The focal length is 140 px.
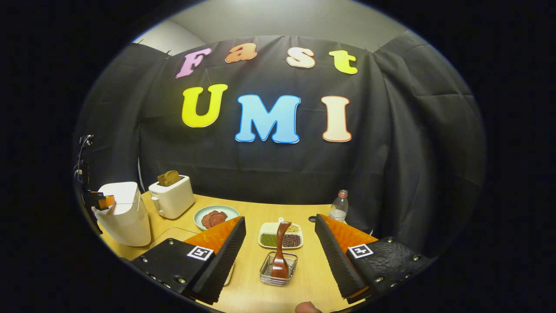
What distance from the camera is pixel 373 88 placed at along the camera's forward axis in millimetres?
613

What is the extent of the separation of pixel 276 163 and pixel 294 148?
0.424 ft

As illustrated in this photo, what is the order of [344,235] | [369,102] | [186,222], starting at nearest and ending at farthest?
1. [344,235]
2. [186,222]
3. [369,102]

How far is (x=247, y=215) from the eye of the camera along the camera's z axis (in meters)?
0.573

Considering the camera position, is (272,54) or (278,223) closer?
(278,223)

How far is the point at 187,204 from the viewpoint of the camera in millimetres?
541

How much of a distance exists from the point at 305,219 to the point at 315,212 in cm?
8.1

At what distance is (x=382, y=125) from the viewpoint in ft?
1.981

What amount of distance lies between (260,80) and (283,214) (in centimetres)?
82.7

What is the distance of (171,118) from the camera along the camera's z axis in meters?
0.693

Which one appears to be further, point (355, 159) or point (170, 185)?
point (355, 159)

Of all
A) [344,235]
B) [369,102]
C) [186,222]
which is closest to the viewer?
[344,235]

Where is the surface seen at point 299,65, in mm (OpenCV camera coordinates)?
(130, -656, 674)

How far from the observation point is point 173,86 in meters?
0.651

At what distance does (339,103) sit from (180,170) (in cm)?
108.7

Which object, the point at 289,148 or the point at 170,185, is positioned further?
the point at 289,148

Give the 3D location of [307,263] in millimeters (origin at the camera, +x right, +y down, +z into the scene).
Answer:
(87, 356, 301)

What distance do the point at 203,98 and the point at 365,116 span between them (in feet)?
3.244

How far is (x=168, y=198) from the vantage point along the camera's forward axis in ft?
1.361

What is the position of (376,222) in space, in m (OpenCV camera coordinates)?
(0.571, 0.419, 0.578)

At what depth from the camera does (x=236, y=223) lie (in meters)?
0.124

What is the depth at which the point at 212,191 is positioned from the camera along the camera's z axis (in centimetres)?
76.4

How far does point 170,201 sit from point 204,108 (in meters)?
0.615
